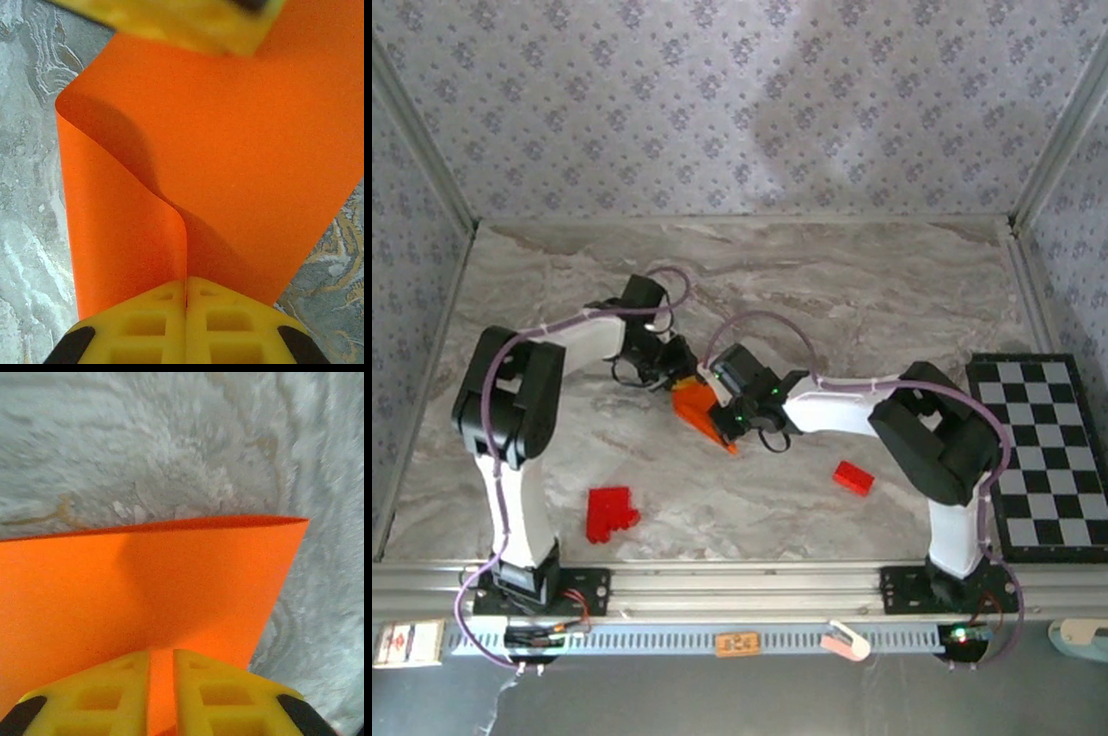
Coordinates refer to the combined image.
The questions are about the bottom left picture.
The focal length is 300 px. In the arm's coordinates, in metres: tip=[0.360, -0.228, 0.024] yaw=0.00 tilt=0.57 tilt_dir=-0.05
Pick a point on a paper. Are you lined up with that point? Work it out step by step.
Paper: pixel (137, 592)
Going straight down, the gripper lands at: (151, 655)
Error right in the image ≈ -0.004 m
Error up in the image ≈ 0.027 m
Image right, in the arm's axes = (cos(yaw), sin(yaw)) = (cos(0.00), sin(0.00)) = (1.000, 0.000)
Image up, in the arm's axes = (-sin(yaw), cos(yaw)) = (0.000, 1.000)
Move = error right × image right + error up × image up = -0.004 × (1.000, 0.000) + 0.027 × (0.000, 1.000) = (-0.004, 0.027) m
Goal = tip + move = (0.360, -0.228) + (-0.004, 0.027) = (0.356, -0.201) m
Length of the move = √((-0.004)² + 0.027²) = 0.027 m
Lined up (within 0.02 m)? 0.027 ≥ 0.02, so no
